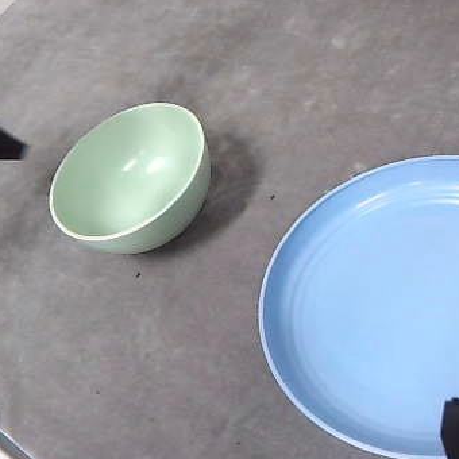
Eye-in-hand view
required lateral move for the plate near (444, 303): right
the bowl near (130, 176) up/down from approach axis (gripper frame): down: 4.2 cm
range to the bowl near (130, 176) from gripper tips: 43.7 cm
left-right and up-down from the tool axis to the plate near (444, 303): right: 13.6 cm; down: 7.8 cm
